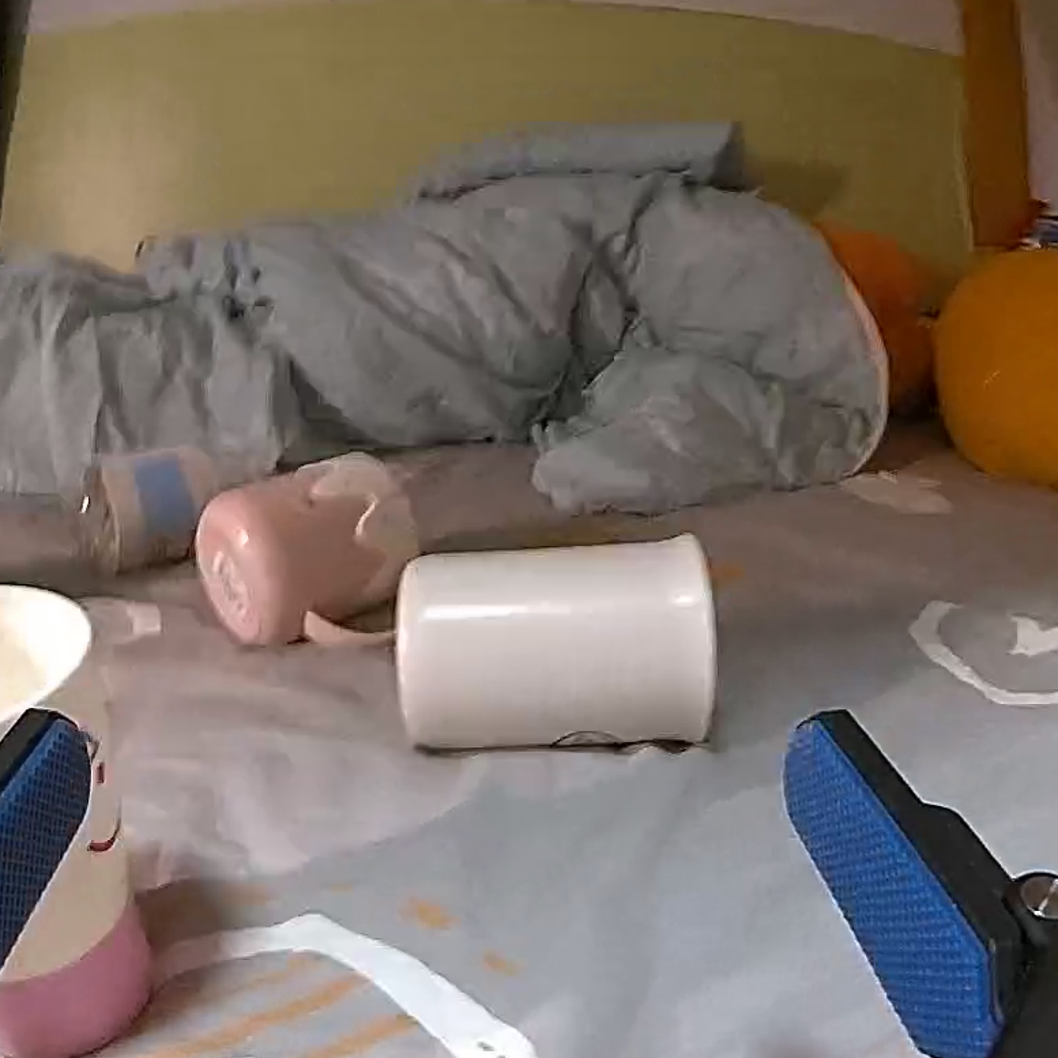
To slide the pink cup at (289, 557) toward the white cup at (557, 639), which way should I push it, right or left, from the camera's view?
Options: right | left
right
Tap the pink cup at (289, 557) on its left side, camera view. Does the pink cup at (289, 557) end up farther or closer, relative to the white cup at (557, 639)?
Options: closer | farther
closer
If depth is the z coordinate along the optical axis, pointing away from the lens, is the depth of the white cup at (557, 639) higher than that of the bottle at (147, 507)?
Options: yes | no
no
